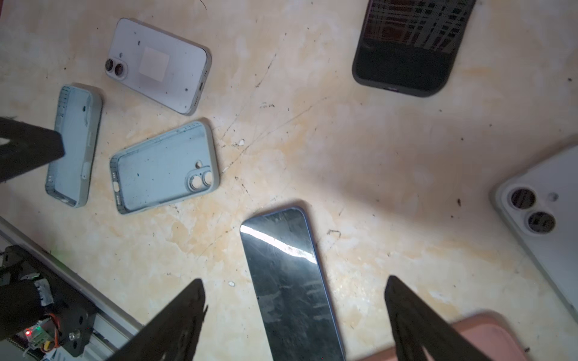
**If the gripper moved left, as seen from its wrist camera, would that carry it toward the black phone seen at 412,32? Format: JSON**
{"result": "no"}

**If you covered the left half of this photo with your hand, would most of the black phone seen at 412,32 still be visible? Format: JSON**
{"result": "yes"}

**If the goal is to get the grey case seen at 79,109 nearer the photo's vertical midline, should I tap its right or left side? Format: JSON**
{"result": "left"}

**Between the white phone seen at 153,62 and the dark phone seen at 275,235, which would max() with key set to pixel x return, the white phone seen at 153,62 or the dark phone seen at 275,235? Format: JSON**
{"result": "the dark phone"}

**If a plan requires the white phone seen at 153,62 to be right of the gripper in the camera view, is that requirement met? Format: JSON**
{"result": "no"}

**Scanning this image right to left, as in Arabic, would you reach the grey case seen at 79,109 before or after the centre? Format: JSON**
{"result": "after"}

